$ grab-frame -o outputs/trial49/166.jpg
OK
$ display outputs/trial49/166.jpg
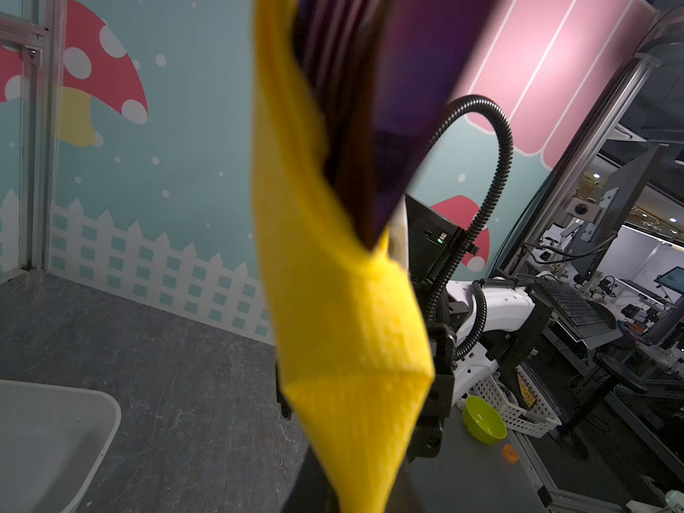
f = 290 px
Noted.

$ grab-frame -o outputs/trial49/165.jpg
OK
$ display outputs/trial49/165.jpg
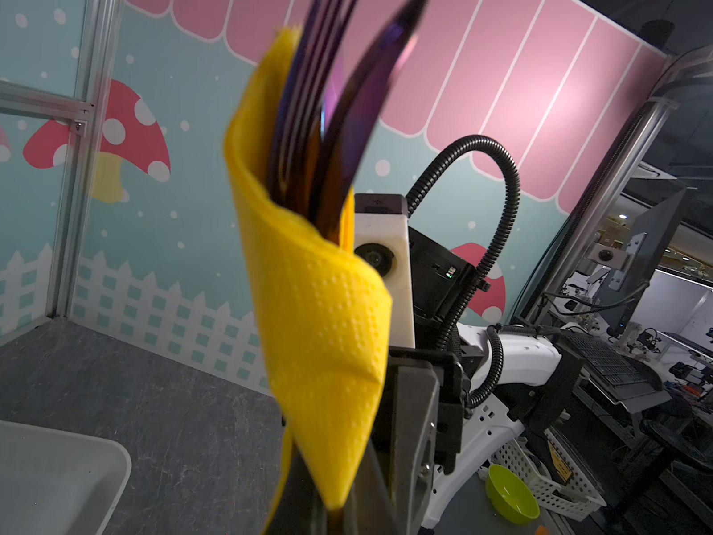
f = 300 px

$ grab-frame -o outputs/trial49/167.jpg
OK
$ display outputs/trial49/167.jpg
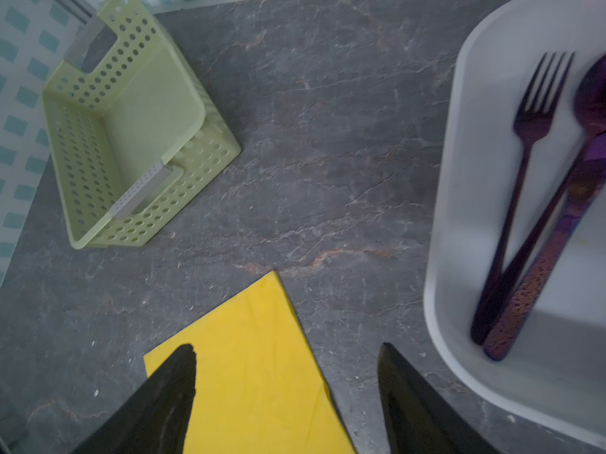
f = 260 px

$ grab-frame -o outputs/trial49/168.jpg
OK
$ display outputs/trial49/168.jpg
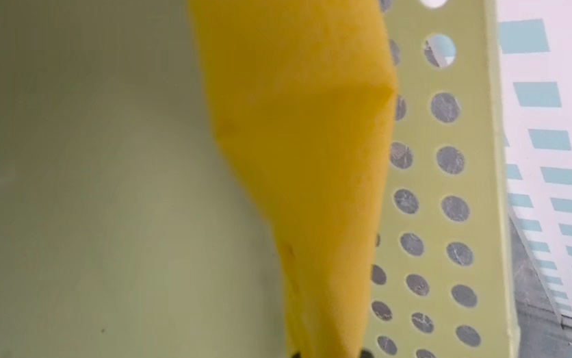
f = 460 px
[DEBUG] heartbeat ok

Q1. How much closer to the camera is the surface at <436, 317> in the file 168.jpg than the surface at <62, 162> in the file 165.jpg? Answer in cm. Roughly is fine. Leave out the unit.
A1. 39

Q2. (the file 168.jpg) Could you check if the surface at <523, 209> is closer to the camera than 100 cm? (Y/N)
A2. Y.

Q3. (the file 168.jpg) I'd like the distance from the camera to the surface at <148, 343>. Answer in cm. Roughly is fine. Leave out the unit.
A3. 14

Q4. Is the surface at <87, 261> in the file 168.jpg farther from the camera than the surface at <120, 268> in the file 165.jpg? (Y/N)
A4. N.

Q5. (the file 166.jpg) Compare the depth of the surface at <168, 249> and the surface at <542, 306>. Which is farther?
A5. surface at <168, 249>

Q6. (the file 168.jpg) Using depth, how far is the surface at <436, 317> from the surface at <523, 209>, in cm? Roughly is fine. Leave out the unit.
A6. 40

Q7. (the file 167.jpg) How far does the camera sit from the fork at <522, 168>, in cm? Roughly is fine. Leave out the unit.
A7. 21

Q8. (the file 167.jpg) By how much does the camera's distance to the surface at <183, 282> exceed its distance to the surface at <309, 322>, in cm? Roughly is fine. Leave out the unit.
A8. 6

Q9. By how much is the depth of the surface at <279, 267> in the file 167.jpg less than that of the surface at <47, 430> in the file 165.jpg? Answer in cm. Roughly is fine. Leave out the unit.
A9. 11

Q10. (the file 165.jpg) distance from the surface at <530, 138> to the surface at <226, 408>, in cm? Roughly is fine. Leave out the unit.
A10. 82

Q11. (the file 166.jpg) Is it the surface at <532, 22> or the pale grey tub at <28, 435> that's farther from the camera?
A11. surface at <532, 22>

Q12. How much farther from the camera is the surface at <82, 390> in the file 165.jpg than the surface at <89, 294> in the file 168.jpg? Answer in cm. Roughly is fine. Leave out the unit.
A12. 39

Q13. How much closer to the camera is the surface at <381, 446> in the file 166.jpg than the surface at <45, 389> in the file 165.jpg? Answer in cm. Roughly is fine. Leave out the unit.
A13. 43

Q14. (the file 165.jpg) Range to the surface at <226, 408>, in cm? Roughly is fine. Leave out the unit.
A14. 62

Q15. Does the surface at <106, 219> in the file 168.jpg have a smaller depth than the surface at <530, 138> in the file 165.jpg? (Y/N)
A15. Y.

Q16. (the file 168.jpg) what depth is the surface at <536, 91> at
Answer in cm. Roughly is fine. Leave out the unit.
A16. 32

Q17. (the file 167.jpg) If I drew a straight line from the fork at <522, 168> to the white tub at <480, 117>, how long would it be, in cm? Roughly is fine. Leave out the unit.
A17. 5

